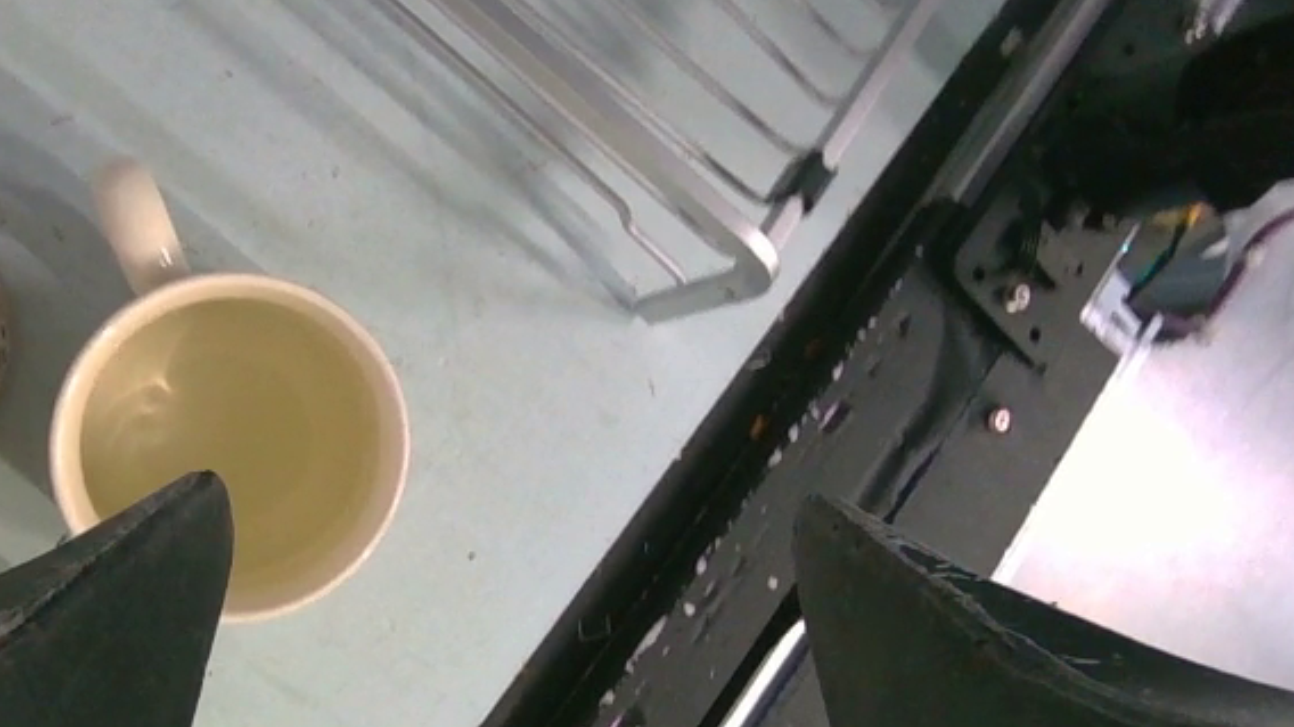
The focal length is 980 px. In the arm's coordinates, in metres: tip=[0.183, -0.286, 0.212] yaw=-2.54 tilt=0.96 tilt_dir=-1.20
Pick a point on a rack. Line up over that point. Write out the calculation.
Rack: pixel (670, 67)
Going straight down, the gripper lands at: (357, 482)
Gap right in the picture ≈ 0.132 m
Gap up in the picture ≈ 0.159 m
Picture right, in the arm's axes = (cos(yaw), sin(yaw)) = (cos(-2.54), sin(-2.54)) = (-0.824, -0.566)
Picture up, in the arm's axes = (-sin(yaw), cos(yaw)) = (0.566, -0.824)
Move = gap right * picture right + gap up * picture up = 0.132 * (-0.824, -0.566) + 0.159 * (0.566, -0.824) = (-0.019, -0.206) m
Target = tip + move = (0.183, -0.286) + (-0.019, -0.206) = (0.164, -0.492) m
Distance to move = sqrt((-0.019)^2 + (-0.206)^2) = 0.207 m
Lined up before moving (within 0.02 m)? 0.207 >= 0.02, so no
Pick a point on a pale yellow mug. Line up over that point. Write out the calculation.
Pale yellow mug: pixel (233, 379)
Going straight down, the gripper lands at: (357, 482)
Gap right in the picture ≈ -0.033 m
Gap up in the picture ≈ 0.032 m
Picture right, in the arm's axes = (cos(yaw), sin(yaw)) = (cos(-2.54), sin(-2.54)) = (-0.824, -0.566)
Picture up, in the arm's axes = (-sin(yaw), cos(yaw)) = (0.566, -0.824)
Move = gap right * picture right + gap up * picture up = -0.033 * (-0.824, -0.566) + 0.032 * (0.566, -0.824) = (0.045, -0.008) m
Target = tip + move = (0.183, -0.286) + (0.045, -0.008) = (0.228, -0.294) m
Distance to move = sqrt(0.045^2 + (-0.008)^2) = 0.046 m
Lined up before moving (within 0.02 m)? 0.046 >= 0.02, so no
